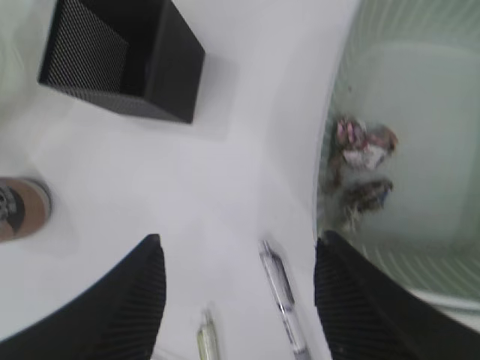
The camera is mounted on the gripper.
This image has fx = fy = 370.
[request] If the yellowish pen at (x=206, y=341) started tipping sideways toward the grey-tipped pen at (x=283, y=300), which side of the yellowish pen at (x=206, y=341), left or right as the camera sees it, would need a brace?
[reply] Right.
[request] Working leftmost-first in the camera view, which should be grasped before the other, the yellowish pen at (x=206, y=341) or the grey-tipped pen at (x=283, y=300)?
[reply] The yellowish pen.
